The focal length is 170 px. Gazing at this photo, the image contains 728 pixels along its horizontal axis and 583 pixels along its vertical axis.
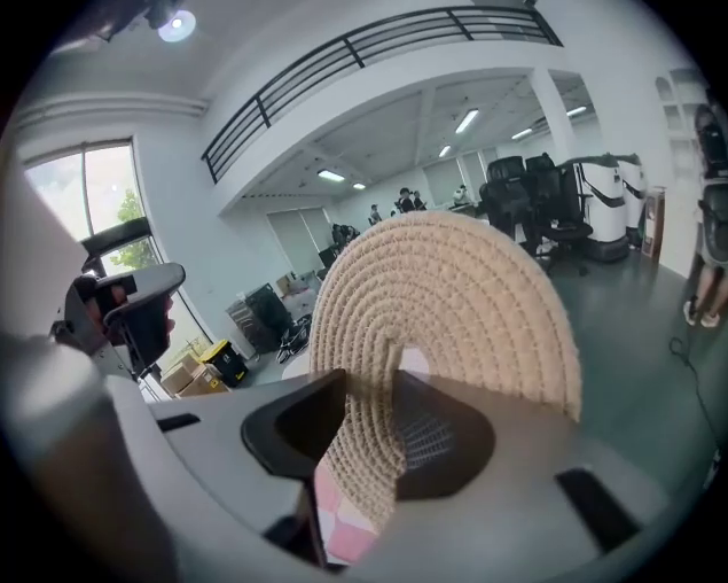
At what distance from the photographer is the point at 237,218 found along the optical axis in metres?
2.896

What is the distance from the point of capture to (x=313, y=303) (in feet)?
10.304

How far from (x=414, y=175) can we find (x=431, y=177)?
656 mm

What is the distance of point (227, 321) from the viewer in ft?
7.809

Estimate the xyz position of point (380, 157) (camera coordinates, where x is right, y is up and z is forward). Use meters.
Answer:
(0.405, 3.610, 3.975)

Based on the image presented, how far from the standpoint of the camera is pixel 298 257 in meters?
4.434

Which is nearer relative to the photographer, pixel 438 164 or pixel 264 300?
pixel 264 300

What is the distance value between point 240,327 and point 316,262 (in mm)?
3334

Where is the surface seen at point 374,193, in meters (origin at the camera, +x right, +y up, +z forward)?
(0.376, 3.782, 6.140)

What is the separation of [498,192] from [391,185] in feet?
19.504

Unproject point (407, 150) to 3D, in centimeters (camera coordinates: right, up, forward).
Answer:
(119.0, 394.5, 397.2)

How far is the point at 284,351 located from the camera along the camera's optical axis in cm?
204.0

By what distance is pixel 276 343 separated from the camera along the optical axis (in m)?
2.263

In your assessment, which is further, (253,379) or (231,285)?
(231,285)

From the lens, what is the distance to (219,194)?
228.7 centimetres

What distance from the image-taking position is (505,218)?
1078mm

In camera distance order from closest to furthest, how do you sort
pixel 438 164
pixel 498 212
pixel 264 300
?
pixel 498 212 → pixel 264 300 → pixel 438 164

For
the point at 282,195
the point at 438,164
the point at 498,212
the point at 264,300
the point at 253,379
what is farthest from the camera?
the point at 438,164

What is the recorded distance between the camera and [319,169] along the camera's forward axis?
3.414 m

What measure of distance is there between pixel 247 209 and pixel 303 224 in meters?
1.968

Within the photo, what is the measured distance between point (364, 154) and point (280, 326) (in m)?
4.090

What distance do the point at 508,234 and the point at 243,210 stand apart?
14.313ft
